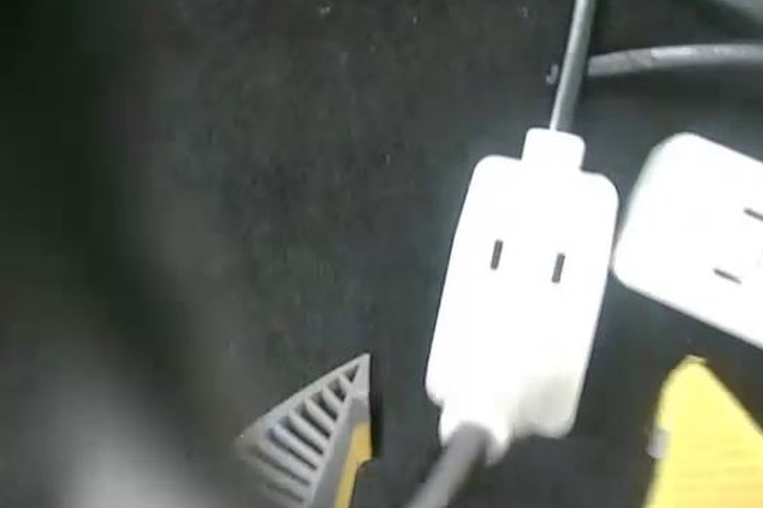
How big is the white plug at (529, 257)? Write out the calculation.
True size ≈ 5.6 cm
Opposite edges: (492, 435), (557, 132)
Apparent size = √((557 - 492)² + (435 - 132)²) = 310 px
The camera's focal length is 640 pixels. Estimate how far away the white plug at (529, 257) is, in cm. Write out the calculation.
Depth = focal length × true size / apparent size = 640 × 5.6 / 310 = 11.6 cm
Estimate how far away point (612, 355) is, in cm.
14.0
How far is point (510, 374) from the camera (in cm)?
11.8
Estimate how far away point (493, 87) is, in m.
0.135
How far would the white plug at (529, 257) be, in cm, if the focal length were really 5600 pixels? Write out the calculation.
Depth = focal length × true size / apparent size = 5600 × 5.6 / 310 = 101.2 cm
